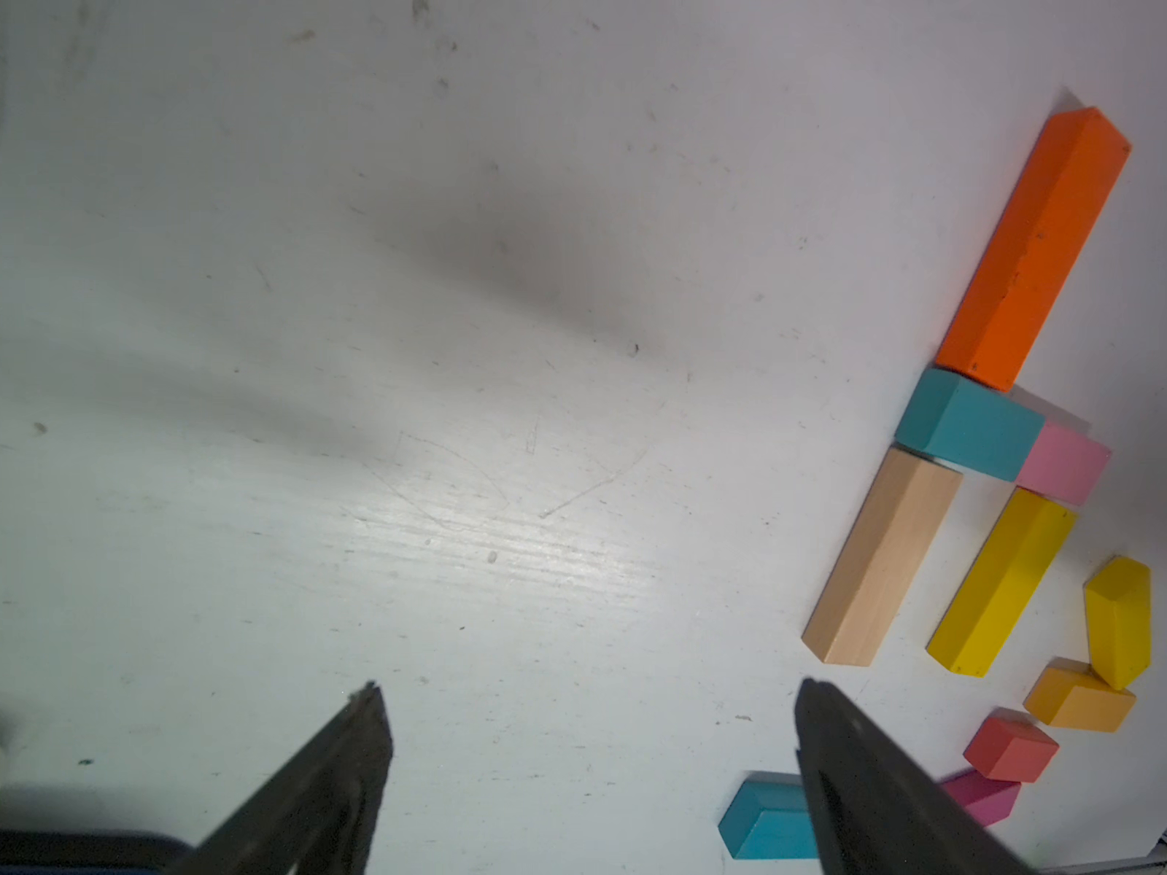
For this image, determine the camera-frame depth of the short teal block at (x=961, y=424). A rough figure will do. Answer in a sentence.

Measured from the camera, the short teal block at (x=961, y=424) is 0.19 meters away.

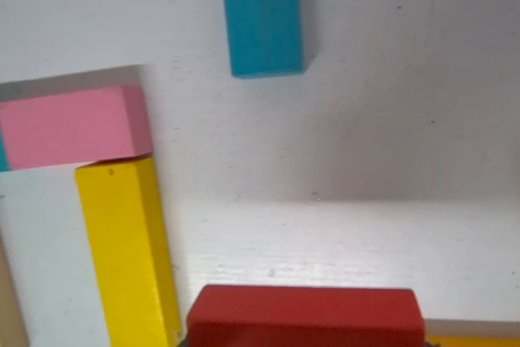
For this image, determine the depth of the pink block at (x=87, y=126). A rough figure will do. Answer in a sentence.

Measured from the camera, the pink block at (x=87, y=126) is 0.14 meters away.

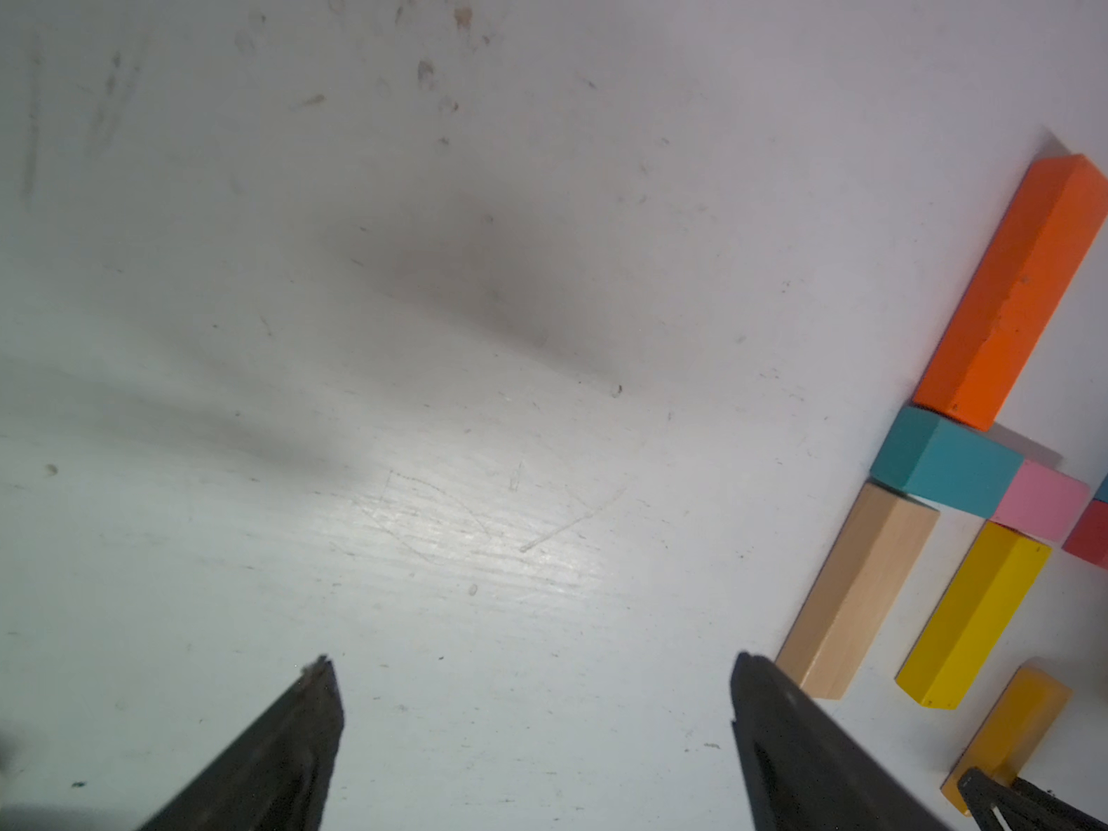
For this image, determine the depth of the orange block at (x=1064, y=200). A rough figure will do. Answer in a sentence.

Measured from the camera, the orange block at (x=1064, y=200) is 0.16 meters away.

